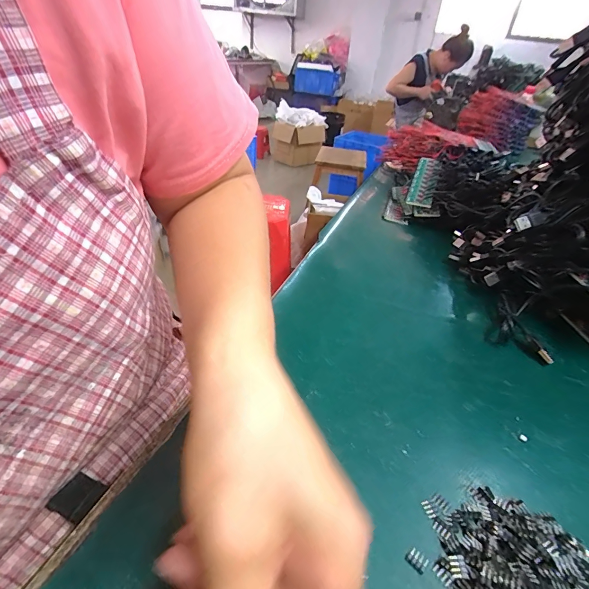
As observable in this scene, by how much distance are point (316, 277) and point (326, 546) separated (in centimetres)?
29.3

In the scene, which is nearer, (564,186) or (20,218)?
(20,218)

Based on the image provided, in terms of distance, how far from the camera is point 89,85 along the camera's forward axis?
0.17m

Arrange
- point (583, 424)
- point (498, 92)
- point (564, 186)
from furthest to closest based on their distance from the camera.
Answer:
1. point (498, 92)
2. point (564, 186)
3. point (583, 424)

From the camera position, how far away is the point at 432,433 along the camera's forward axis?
0.25 m

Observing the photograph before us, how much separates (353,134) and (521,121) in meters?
1.63

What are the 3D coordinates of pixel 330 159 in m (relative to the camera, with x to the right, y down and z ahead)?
(0.190, -0.718, 1.887)

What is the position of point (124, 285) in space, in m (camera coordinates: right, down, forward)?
(-0.101, -0.006, 0.211)

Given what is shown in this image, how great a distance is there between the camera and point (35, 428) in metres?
0.20

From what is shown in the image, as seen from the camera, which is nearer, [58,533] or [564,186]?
[58,533]

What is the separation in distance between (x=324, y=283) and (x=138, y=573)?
28.9 centimetres

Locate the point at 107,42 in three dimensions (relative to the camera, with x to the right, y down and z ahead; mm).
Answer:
(-86, -116, 163)

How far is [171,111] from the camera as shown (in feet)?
0.68

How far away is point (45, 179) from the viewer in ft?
0.54

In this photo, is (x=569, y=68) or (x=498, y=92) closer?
(x=569, y=68)

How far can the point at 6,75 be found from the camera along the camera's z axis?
0.14m

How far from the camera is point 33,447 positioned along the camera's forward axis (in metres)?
0.20

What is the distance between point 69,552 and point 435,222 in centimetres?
57.0

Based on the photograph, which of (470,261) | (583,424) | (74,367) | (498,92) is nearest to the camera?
(74,367)

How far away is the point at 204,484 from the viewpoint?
0.423 feet

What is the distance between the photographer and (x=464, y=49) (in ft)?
7.03

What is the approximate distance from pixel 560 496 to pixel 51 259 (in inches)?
12.80

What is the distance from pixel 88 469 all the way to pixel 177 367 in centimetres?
11.7
